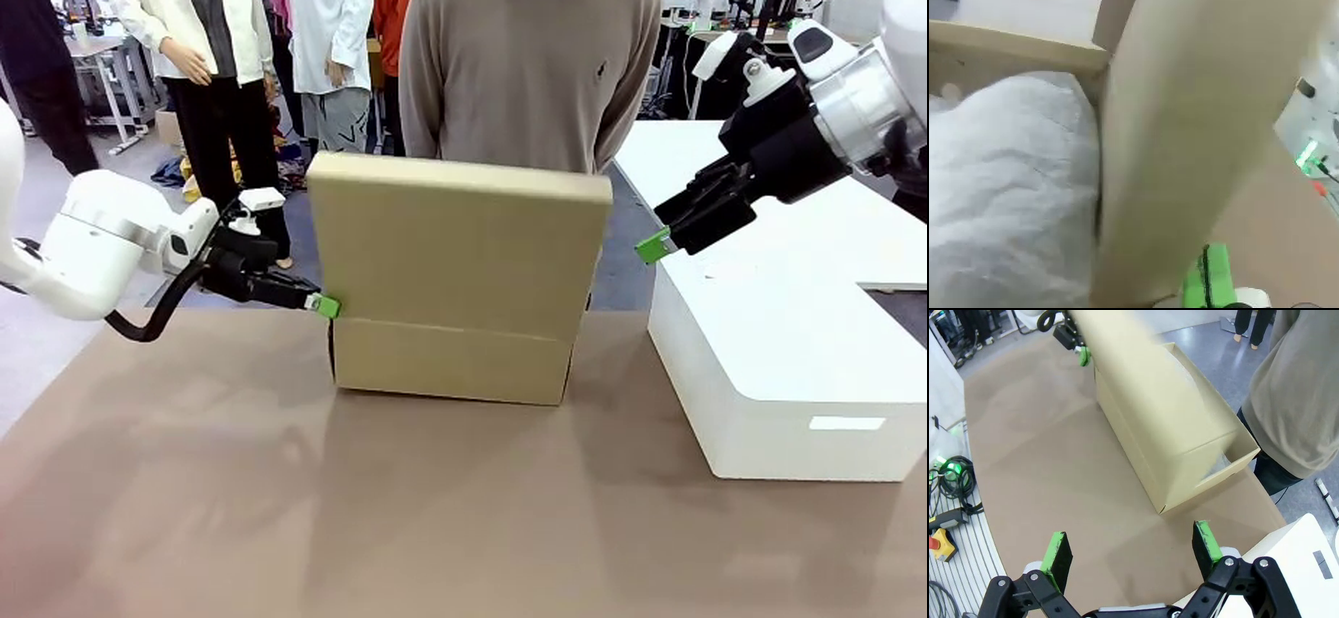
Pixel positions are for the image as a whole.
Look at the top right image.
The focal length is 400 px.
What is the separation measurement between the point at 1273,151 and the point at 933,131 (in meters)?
0.53

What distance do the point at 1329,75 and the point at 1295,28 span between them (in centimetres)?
79.2

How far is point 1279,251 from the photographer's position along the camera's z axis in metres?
0.43

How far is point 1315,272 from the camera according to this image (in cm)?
41.5

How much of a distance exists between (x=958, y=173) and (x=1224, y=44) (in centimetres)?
18.5

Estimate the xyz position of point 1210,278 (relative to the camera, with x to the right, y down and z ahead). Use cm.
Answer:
(2.6, 4.1, 12.8)

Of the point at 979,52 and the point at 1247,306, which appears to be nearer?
the point at 1247,306

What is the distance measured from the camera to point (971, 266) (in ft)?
0.61

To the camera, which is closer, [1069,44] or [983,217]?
[983,217]

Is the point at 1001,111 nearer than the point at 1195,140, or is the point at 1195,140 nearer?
the point at 1195,140

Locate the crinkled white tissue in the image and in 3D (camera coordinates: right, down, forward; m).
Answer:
(954,209), at (-0.096, 0.029, 0.199)

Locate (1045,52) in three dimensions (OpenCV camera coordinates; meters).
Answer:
(-0.093, -0.106, 0.405)

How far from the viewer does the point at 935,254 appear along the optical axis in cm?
17.3

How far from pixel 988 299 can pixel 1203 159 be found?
0.486 feet

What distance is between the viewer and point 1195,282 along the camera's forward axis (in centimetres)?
12.9

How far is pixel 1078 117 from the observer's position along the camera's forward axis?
338mm

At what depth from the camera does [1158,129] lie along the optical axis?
3.57 inches

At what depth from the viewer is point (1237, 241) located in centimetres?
41.9
